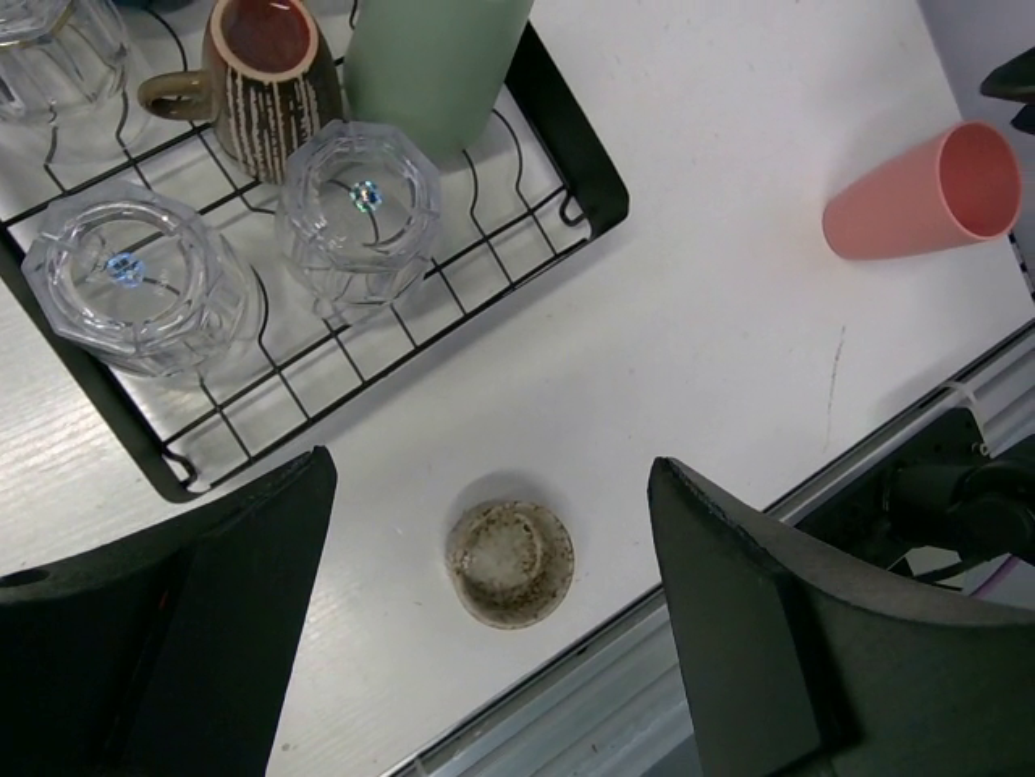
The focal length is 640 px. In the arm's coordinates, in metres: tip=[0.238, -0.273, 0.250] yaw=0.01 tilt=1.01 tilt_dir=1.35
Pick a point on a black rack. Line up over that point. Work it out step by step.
Black rack: pixel (561, 219)
Spot straight below the gripper: (368, 455)
Gap right in the picture ≈ 0.120 m
Gap up in the picture ≈ 0.155 m
Picture right, in the arm's axes = (cos(yaw), sin(yaw)) = (cos(0.01), sin(0.01)) = (1.000, 0.010)
Picture up, in the arm's axes = (-sin(yaw), cos(yaw)) = (-0.010, 1.000)
Move = gap right × picture right + gap up × picture up = 0.120 × (1.000, 0.010) + 0.155 × (-0.010, 1.000) = (0.118, 0.156) m
New position = tip + move = (0.238, -0.273) + (0.118, 0.156) = (0.356, -0.117) m
Length of the move = √(0.118² + 0.156²) = 0.196 m
Lined up to begin with (within 0.02 m)? 0.196 ≥ 0.02, so no
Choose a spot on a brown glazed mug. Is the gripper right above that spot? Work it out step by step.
Brown glazed mug: pixel (267, 89)
Spot straight below the gripper: (368, 455)
Gap right in the picture ≈ -0.059 m
Gap up in the picture ≈ 0.153 m
Picture right, in the arm's axes = (cos(yaw), sin(yaw)) = (cos(0.01), sin(0.01)) = (1.000, 0.010)
Picture up, in the arm's axes = (-sin(yaw), cos(yaw)) = (-0.010, 1.000)
Move = gap right × picture right + gap up × picture up = -0.059 × (1.000, 0.010) + 0.153 × (-0.010, 1.000) = (-0.061, 0.152) m
New position = tip + move = (0.238, -0.273) + (-0.061, 0.152) = (0.177, -0.121) m
Length of the move = √((-0.061)² + 0.152²) = 0.164 m
Lined up (within 0.02 m)? 0.164 ≥ 0.02, so no
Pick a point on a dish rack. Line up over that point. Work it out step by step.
Dish rack: pixel (534, 193)
Spot straight below the gripper: (368, 455)
Gap right in the picture ≈ 0.100 m
Gap up in the picture ≈ 0.170 m
Picture right, in the arm's axes = (cos(yaw), sin(yaw)) = (cos(0.01), sin(0.01)) = (1.000, 0.010)
Picture up, in the arm's axes = (-sin(yaw), cos(yaw)) = (-0.010, 1.000)
Move = gap right × picture right + gap up × picture up = 0.100 × (1.000, 0.010) + 0.170 × (-0.010, 1.000) = (0.098, 0.171) m
New position = tip + move = (0.238, -0.273) + (0.098, 0.171) = (0.336, -0.102) m
Length of the move = √(0.098² + 0.171²) = 0.197 m
Lined up to begin with (within 0.02 m)? 0.197 ≥ 0.02, so no
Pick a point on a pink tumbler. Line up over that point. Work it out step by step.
Pink tumbler: pixel (914, 211)
Spot straight below the gripper: (368, 455)
Gap right in the picture ≈ 0.333 m
Gap up in the picture ≈ 0.161 m
Picture right, in the arm's axes = (cos(yaw), sin(yaw)) = (cos(0.01), sin(0.01)) = (1.000, 0.010)
Picture up, in the arm's axes = (-sin(yaw), cos(yaw)) = (-0.010, 1.000)
Move = gap right × picture right + gap up × picture up = 0.333 × (1.000, 0.010) + 0.161 × (-0.010, 1.000) = (0.331, 0.164) m
New position = tip + move = (0.238, -0.273) + (0.331, 0.164) = (0.569, -0.109) m
Length of the move = √(0.331² + 0.164²) = 0.369 m
Lined up to begin with (within 0.02 m)? 0.369 ≥ 0.02, so no
